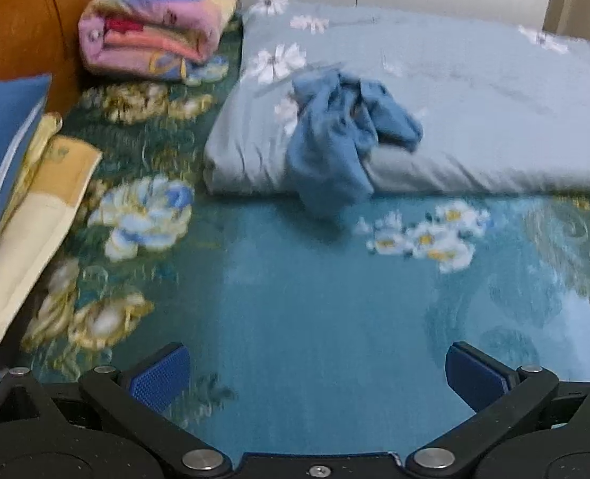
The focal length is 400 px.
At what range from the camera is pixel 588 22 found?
224.4cm

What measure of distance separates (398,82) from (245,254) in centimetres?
56.9

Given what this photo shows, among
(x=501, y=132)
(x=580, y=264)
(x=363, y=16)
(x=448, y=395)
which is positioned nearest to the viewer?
(x=448, y=395)

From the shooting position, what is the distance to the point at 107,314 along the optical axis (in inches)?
20.57

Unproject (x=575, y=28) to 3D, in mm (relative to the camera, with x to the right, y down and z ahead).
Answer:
(2406, -1886, 2438)

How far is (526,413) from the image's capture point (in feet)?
0.221

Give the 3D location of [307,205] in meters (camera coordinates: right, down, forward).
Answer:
(0.018, -0.052, 0.604)

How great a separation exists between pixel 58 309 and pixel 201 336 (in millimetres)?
243

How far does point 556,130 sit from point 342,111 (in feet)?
1.685

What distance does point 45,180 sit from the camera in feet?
1.821

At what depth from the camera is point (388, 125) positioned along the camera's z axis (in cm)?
63.3

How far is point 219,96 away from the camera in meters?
0.929

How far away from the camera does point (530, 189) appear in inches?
25.35

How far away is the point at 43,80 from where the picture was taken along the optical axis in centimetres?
55.4

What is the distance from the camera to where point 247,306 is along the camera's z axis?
20.75 inches

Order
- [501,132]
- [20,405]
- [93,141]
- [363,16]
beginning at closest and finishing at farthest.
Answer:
1. [20,405]
2. [501,132]
3. [93,141]
4. [363,16]

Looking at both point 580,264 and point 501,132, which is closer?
point 580,264

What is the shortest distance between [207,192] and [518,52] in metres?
1.138

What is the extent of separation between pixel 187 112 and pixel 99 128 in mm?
222

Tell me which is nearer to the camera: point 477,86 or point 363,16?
point 477,86

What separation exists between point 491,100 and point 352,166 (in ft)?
1.730

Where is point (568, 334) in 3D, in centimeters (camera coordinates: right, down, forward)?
(38.9, 13.6, 45.5)
